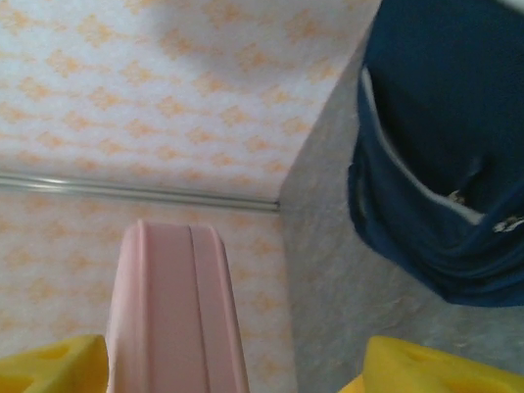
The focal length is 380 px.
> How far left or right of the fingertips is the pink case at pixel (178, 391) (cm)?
left by 1.4
